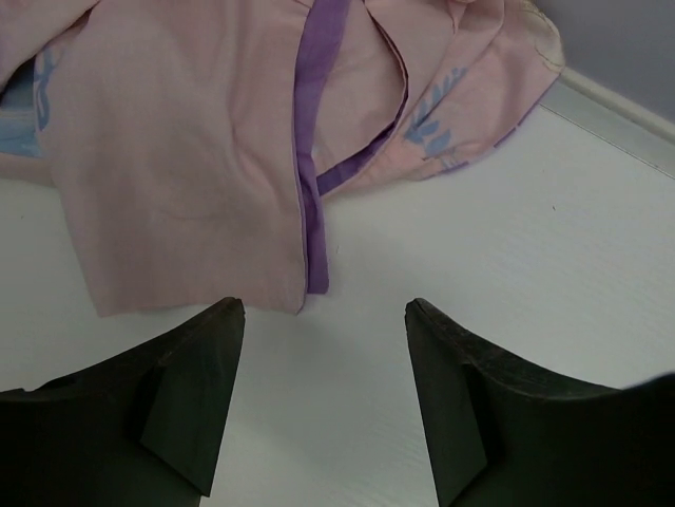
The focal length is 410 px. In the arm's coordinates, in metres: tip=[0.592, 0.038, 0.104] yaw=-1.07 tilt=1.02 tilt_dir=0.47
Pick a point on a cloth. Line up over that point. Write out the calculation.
Cloth: at (197, 126)
Spot straight below the gripper: (323, 308)
Error right in the picture ~ -0.057 m
Error up in the picture ~ 0.081 m
Picture right, in the arm's axes = (cos(yaw), sin(yaw)) = (cos(-1.07), sin(-1.07)) = (0.480, -0.877)
Picture up, in the arm's axes = (-sin(yaw), cos(yaw)) = (0.877, 0.480)
Move = error right * picture right + error up * picture up = -0.057 * (0.480, -0.877) + 0.081 * (0.877, 0.480) = (0.044, 0.089) m
New position = tip + move = (0.592, 0.038) + (0.044, 0.089) = (0.636, 0.127) m
Length of the move = sqrt(0.044**2 + 0.089**2) = 0.099 m
Already lined up (within 0.02 m)? 0.099 >= 0.02, so no
